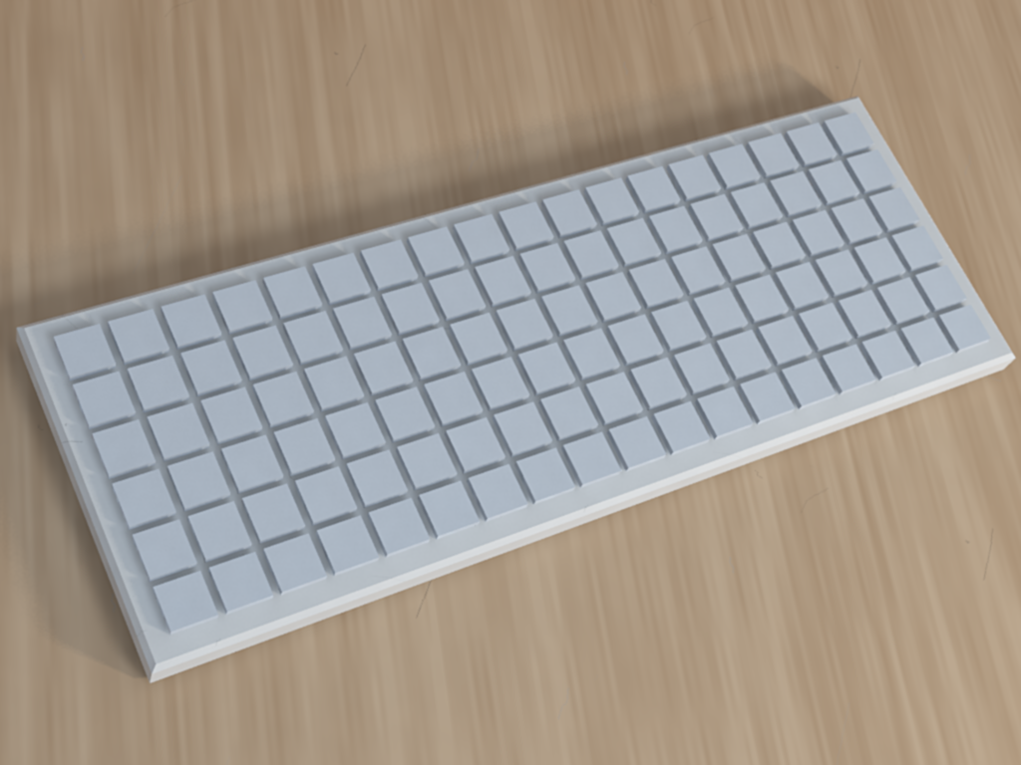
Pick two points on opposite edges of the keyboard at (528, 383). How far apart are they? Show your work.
Physical size ≈ 13.1 cm
Edge pixels: (462, 205), (580, 524)
Size in the image = √((580 − 462)² + (524 − 205)²) = 340 px
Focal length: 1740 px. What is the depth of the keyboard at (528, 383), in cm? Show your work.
Distance from the camera = focal length × physical size ÷ size in the image = 1740 × 13.1 ÷ 340 = 67.0 cm
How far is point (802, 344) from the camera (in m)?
0.661
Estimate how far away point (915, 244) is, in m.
0.696
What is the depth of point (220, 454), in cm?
58.5
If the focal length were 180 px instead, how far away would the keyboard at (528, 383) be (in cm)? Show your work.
Distance from the camera = focal length × physical size ÷ size in the image = 180 × 13.1 ÷ 340 = 6.9 cm
